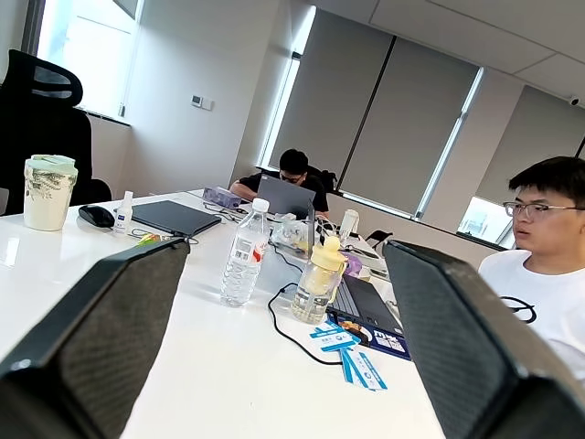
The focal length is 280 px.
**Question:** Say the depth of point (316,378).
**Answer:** 17.0 inches, roughly.

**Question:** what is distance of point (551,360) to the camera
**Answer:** It's 1.8 inches away.

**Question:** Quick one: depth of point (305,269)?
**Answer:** Close to 23.5 inches.

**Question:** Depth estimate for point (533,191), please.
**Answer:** 28.1 inches from the camera.

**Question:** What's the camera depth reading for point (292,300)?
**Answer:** About 25.6 inches from the camera.

